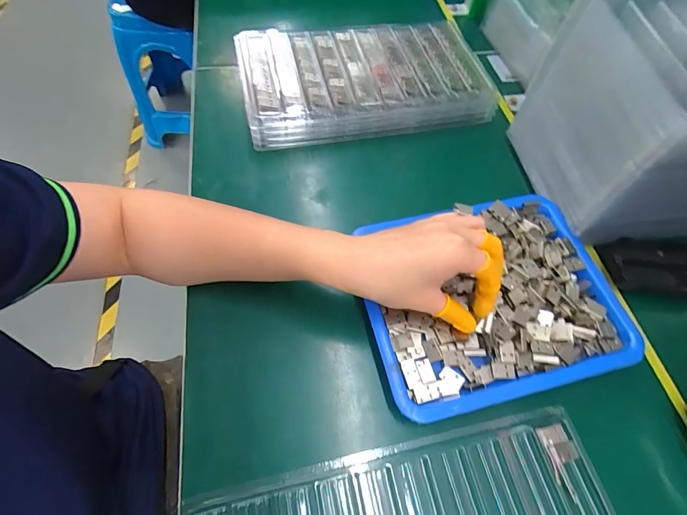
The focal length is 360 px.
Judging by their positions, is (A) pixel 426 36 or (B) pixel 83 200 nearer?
(B) pixel 83 200

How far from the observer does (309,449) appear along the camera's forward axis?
10.49 inches

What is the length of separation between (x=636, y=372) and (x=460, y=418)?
0.161 meters

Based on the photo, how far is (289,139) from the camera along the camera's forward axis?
41.4 centimetres

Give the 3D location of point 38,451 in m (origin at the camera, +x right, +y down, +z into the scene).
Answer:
(-0.197, 0.125, 0.233)

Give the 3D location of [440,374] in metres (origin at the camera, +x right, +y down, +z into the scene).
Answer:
(0.079, 0.095, 0.291)

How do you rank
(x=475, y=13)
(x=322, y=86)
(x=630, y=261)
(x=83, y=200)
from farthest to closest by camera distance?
(x=475, y=13), (x=322, y=86), (x=630, y=261), (x=83, y=200)

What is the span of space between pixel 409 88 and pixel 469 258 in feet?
0.873

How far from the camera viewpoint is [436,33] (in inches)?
19.44

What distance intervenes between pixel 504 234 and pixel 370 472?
0.229m

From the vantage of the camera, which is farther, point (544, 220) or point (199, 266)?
point (544, 220)

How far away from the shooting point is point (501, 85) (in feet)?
1.667

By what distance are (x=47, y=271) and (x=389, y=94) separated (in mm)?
366

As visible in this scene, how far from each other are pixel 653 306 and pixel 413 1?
64.6cm

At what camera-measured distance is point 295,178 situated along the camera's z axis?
39.8 cm

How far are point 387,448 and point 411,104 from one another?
35.4 cm

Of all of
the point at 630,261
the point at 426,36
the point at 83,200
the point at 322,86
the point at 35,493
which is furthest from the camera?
the point at 426,36

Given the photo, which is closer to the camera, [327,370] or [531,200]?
[327,370]

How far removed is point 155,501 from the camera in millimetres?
367

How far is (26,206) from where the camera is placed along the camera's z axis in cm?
23.3

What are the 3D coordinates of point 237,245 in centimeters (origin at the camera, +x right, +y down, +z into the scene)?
(-8.6, -1.0, 29.5)

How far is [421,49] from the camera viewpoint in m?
0.468

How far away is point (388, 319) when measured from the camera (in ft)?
1.011
